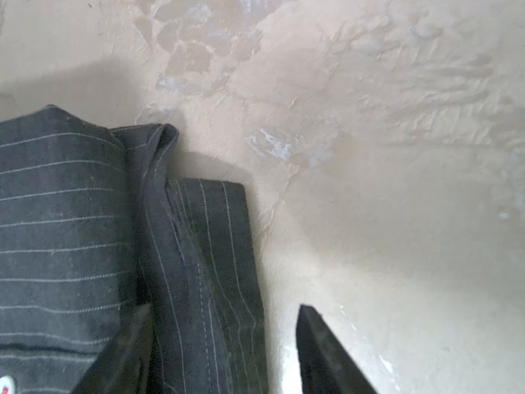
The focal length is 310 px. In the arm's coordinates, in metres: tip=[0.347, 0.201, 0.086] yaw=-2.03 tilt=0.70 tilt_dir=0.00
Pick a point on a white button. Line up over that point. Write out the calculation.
White button: pixel (4, 389)
Where the gripper would land: (266, 278)
Offset right in the image ~ -0.107 m
Offset up in the image ~ -0.041 m
Image right, in the arm's axes = (cos(yaw), sin(yaw)) = (cos(-2.03), sin(-2.03)) = (-0.443, -0.896)
Image up, in the arm's axes = (-sin(yaw), cos(yaw)) = (0.896, -0.443)
Move = offset right * image right + offset up * image up = -0.107 * (-0.443, -0.896) + (-0.041) * (0.896, -0.443) = (0.011, 0.114) m
Target = tip + move = (0.347, 0.201) + (0.011, 0.114) = (0.358, 0.315) m
Length of the move = sqrt(0.011**2 + 0.114**2) = 0.115 m
Lined up before moving (within 0.02 m)? 0.115 >= 0.02, so no
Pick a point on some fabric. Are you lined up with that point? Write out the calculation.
Fabric: pixel (13, 228)
Where the gripper would land: (266, 278)
Offset right in the image ~ -0.109 m
Offset up in the image ~ 0.026 m
Image right, in the arm's axes = (cos(yaw), sin(yaw)) = (cos(-2.03), sin(-2.03)) = (-0.443, -0.896)
Image up, in the arm's axes = (-sin(yaw), cos(yaw)) = (0.896, -0.443)
Move = offset right * image right + offset up * image up = -0.109 * (-0.443, -0.896) + 0.026 * (0.896, -0.443) = (0.072, 0.086) m
Target = tip + move = (0.347, 0.201) + (0.072, 0.086) = (0.419, 0.287) m
Length of the move = sqrt(0.072**2 + 0.086**2) = 0.112 m
Lined up (within 0.02 m)? 0.112 >= 0.02, so no
